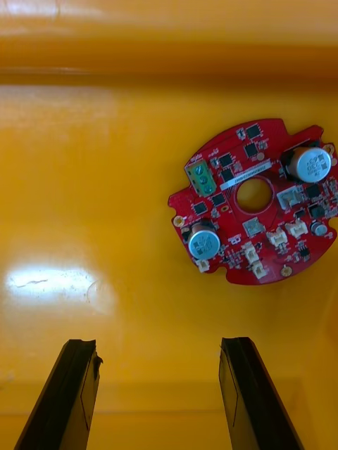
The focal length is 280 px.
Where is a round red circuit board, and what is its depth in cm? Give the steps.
Position in the image: (253, 204)
Endpoints: (253, 121), (253, 284)
Apparent size = 284 - 121 = 163 px
Real size ~ 8.9 cm
Distance from the camera = focal length * real size / apparent size = 280 * 8.9 / 163 = 15.3 cm
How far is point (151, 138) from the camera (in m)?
0.140
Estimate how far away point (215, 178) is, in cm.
14.3
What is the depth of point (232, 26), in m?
0.068
